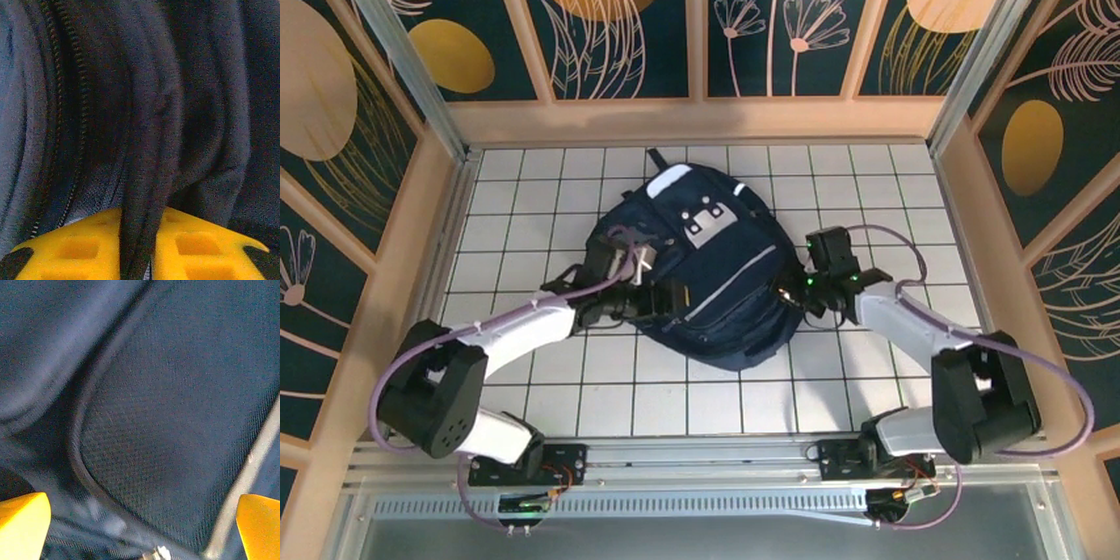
(1) How far apart are the fingertips and the zipper at (x=61, y=61)?
Solution: 6.0 cm.
